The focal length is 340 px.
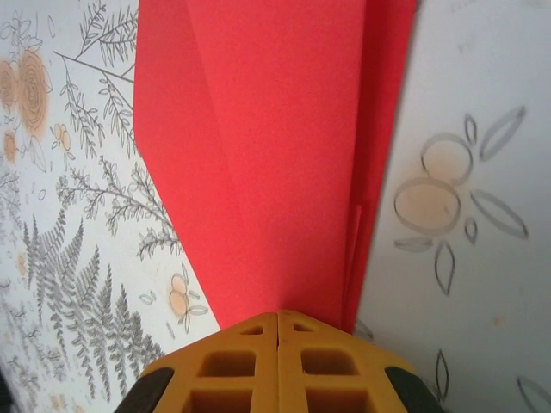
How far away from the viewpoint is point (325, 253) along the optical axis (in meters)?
0.082

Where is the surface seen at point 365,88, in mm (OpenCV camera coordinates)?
(19, -25, 71)

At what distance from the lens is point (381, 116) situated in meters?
0.071

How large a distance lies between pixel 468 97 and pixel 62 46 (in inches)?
6.94

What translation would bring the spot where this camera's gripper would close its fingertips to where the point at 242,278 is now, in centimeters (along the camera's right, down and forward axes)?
(-1.1, -1.2, 0.8)

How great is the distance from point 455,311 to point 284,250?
4.1cm

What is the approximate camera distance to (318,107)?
2.97 inches

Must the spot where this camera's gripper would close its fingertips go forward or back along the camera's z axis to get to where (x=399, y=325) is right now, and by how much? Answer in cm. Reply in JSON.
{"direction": "back", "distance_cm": 1.7}

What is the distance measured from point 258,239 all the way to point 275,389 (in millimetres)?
42

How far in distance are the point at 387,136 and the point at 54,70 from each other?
6.80 inches

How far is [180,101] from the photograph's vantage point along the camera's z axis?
107mm

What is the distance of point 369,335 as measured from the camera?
0.081 meters

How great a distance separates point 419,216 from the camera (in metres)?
0.070

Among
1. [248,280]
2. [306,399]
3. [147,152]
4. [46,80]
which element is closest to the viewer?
[306,399]

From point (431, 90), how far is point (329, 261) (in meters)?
0.043

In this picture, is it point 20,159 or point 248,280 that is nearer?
point 248,280

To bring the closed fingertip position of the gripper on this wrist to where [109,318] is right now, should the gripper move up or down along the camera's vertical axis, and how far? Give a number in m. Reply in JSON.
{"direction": "down", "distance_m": 0.021}

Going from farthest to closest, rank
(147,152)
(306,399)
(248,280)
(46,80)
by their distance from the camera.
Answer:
1. (46,80)
2. (147,152)
3. (248,280)
4. (306,399)

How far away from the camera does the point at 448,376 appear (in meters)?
0.071

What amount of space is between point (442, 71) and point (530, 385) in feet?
0.199

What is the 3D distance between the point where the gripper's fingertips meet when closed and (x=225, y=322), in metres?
0.025

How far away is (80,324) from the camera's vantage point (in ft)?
0.610

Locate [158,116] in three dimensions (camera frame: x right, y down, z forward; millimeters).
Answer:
(-40, -31, 116)

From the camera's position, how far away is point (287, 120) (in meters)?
0.080

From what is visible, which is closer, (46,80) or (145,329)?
(145,329)

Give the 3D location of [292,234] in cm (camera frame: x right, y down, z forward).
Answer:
(0.4, 0.7, 8.6)

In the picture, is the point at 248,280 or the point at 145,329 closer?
the point at 248,280
